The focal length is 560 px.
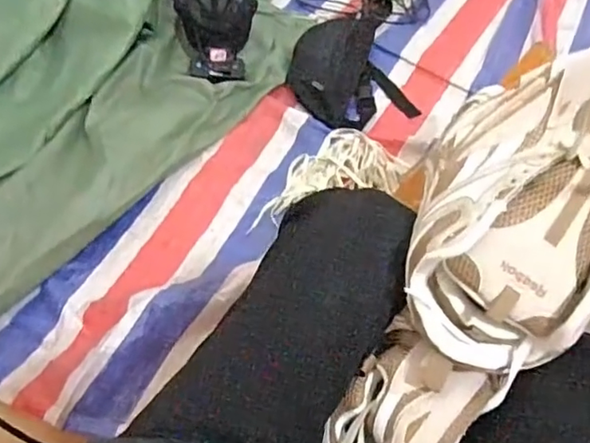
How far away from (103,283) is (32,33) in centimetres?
51.5

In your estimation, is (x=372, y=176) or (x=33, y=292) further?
(x=372, y=176)

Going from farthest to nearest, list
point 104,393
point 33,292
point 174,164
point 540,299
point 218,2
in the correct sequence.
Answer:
point 218,2 > point 174,164 > point 33,292 > point 104,393 > point 540,299

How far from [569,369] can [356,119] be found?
0.788 m

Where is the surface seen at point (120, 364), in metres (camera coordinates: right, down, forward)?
(-0.256, 0.212, 0.810)

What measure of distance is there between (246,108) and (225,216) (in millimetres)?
235

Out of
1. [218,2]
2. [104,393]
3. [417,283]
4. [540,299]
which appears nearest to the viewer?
[540,299]

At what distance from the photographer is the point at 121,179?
3.086 ft

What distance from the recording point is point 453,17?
4.239ft

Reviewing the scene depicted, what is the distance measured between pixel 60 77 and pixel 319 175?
517 mm

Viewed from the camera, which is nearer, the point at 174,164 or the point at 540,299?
the point at 540,299

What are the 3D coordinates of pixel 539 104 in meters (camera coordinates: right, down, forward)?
(0.171, -0.080, 0.399)

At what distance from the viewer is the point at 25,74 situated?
1070mm

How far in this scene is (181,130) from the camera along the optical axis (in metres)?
1.051

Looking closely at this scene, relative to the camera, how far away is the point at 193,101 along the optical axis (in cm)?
108.4

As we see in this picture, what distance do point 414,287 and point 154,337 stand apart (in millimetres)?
542

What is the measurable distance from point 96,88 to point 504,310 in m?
0.922

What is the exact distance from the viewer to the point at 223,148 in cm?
106.6

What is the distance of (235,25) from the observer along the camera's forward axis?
3.749 feet

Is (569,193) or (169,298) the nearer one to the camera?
(569,193)

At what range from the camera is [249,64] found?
1.136m

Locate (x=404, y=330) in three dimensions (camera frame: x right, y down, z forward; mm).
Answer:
(89, 90, 450)

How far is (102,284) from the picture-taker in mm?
923
